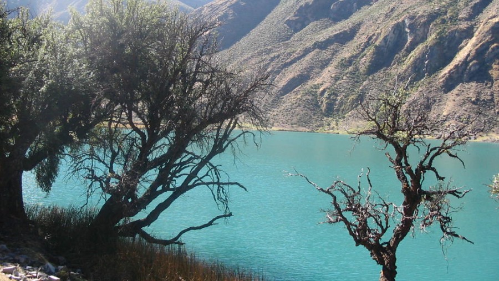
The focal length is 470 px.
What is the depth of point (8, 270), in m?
7.734
